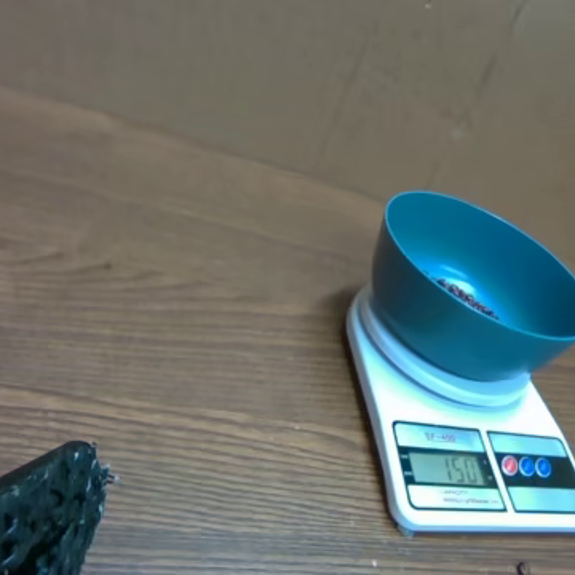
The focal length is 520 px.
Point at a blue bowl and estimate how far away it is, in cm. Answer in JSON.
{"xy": [448, 241], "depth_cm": 45.0}
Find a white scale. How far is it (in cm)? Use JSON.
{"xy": [479, 468], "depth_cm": 32.5}
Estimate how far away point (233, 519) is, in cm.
25.6
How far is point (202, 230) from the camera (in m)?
0.444
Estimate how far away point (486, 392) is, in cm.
35.5
